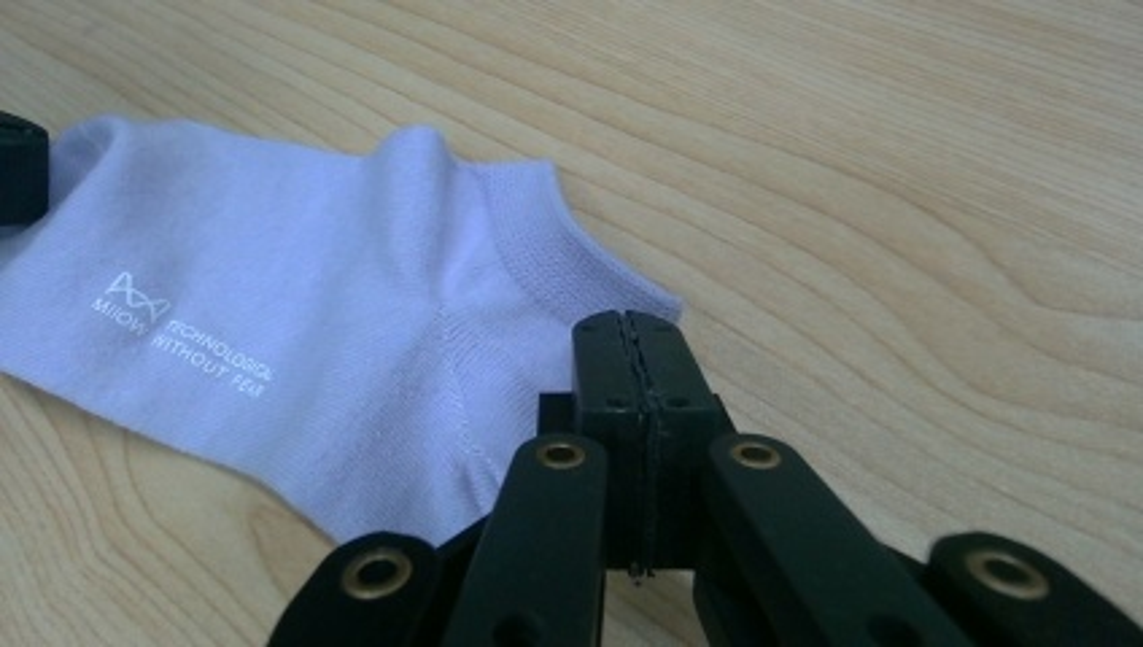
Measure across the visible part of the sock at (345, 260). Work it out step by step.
True size ≈ 8.7 cm
Edges: (240, 470), (412, 128)
Apparent size = √((412 - 240)² + (470 - 128)²) = 383 px
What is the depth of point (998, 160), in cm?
13.1
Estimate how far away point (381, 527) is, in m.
0.09
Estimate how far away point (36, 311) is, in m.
0.13
